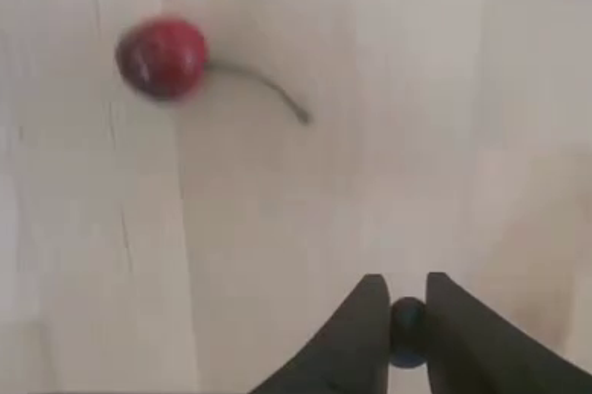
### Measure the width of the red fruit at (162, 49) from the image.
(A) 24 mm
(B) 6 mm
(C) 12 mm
A

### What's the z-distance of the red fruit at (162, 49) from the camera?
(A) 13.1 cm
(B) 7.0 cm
A

